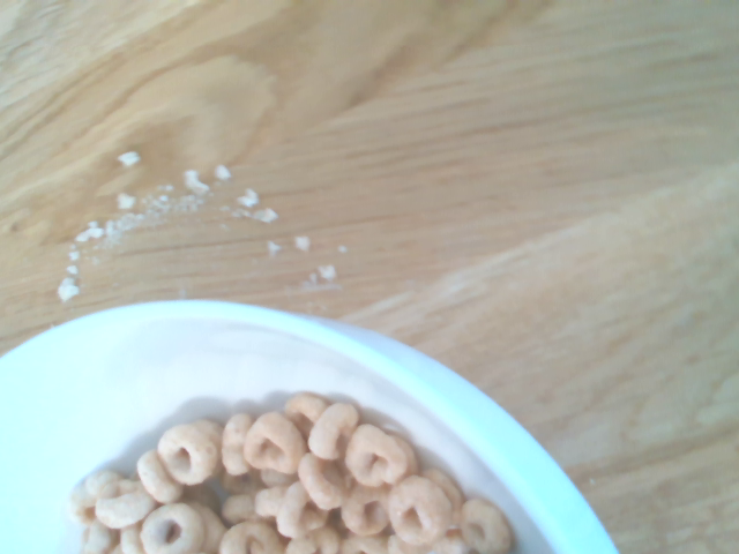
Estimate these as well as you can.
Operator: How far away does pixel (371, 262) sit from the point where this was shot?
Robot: ~177 mm
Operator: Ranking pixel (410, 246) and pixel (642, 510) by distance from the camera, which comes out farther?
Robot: Pixel (410, 246)
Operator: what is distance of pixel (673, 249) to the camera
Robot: ~157 mm
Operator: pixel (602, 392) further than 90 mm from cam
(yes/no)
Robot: Yes
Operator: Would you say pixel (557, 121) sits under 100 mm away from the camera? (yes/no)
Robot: No
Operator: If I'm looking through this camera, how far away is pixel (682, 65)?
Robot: ~162 mm
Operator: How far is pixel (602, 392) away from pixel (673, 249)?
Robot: ~36 mm
